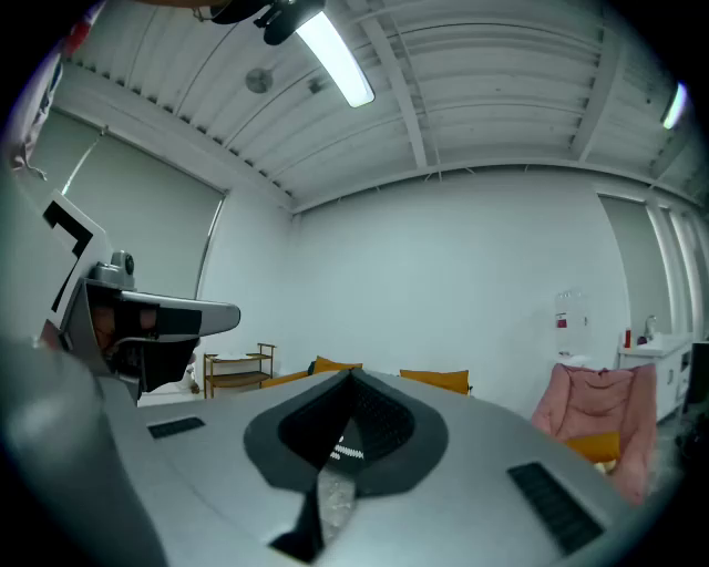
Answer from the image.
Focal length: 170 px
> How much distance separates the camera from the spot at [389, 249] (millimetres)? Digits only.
1597
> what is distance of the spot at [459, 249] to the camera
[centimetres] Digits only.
129.0
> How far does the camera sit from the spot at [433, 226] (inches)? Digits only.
56.6
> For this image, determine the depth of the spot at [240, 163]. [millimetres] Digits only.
1477
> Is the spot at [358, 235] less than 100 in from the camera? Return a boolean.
true
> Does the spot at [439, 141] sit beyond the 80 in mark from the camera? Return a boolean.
false
